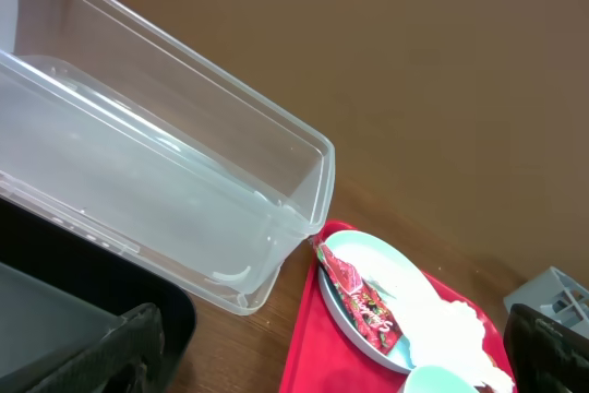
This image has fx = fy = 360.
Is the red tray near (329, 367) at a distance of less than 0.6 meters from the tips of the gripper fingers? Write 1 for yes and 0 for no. 1
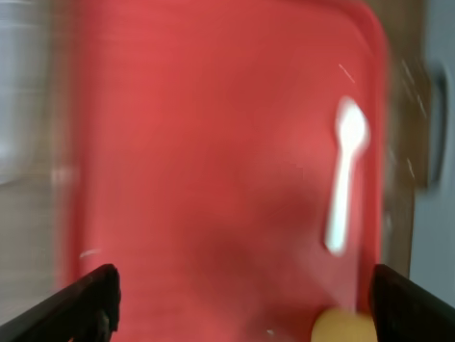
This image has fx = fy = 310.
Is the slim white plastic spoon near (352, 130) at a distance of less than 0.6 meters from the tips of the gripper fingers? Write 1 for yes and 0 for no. 1
